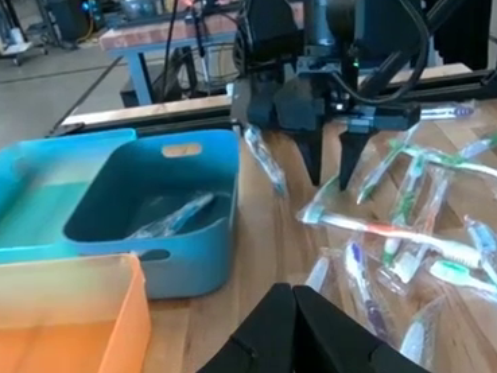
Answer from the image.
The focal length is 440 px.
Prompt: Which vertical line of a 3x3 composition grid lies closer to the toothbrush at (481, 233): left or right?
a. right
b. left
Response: a. right

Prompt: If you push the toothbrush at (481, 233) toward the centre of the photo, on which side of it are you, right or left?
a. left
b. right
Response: b. right

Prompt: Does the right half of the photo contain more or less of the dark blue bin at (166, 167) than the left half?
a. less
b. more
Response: a. less

